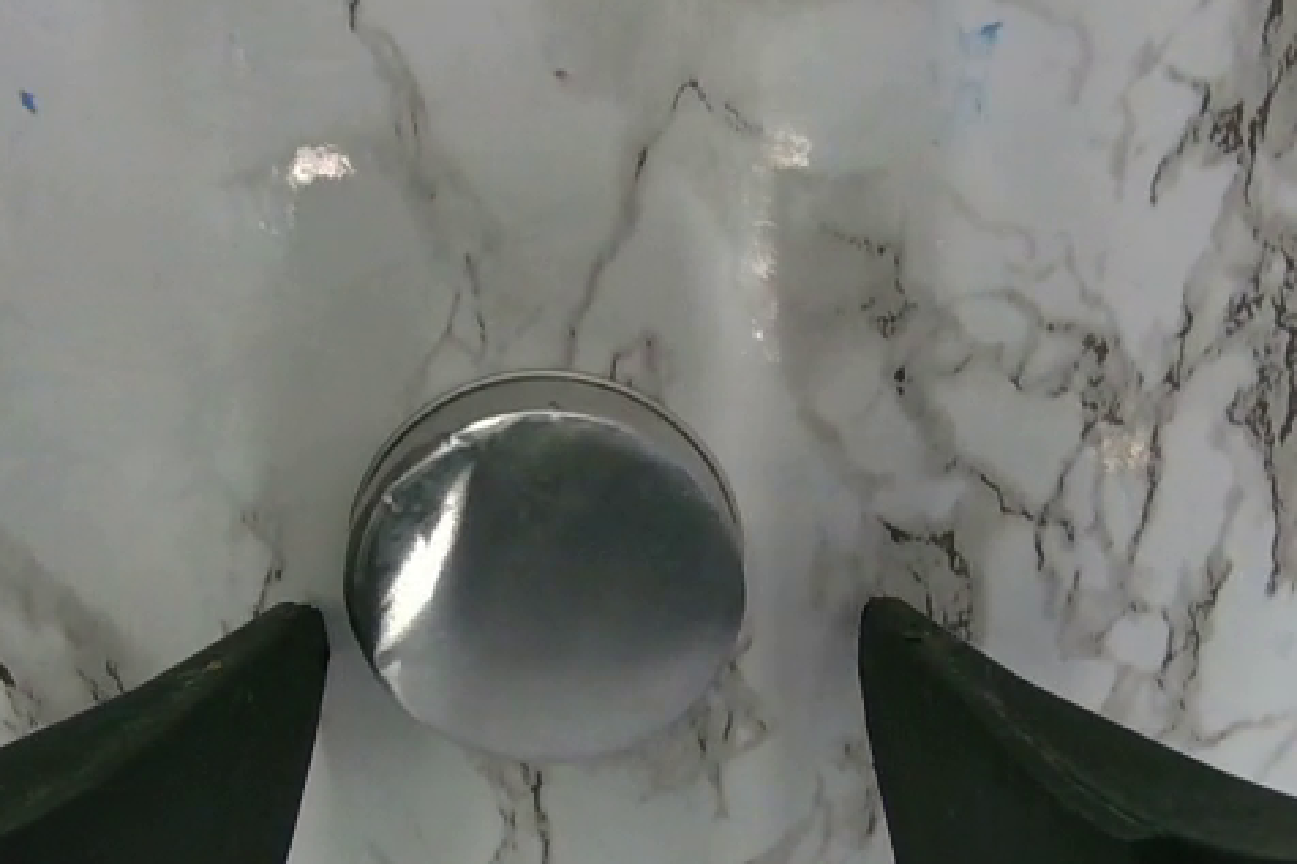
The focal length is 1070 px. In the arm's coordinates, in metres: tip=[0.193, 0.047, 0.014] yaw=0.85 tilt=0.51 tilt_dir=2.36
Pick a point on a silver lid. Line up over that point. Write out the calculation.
Silver lid: pixel (546, 541)
Where the gripper would land: (584, 626)
Offset right in the image: about -0.004 m
Offset up in the image: about 0.017 m
Image right, in the arm's axes = (cos(yaw), sin(yaw)) = (cos(0.85), sin(0.85)) = (0.660, 0.751)
Image up, in the arm's axes = (-sin(yaw), cos(yaw)) = (-0.751, 0.660)
Move = offset right * image right + offset up * image up = -0.004 * (0.660, 0.751) + 0.017 * (-0.751, 0.660) = (-0.015, 0.008) m
Target = tip + move = (0.193, 0.047) + (-0.015, 0.008) = (0.178, 0.055) m
Distance to move = sqrt((-0.015)^2 + 0.008^2) = 0.017 m
Already lined up (within 0.02 m)? 0.017 < 0.02, so yes
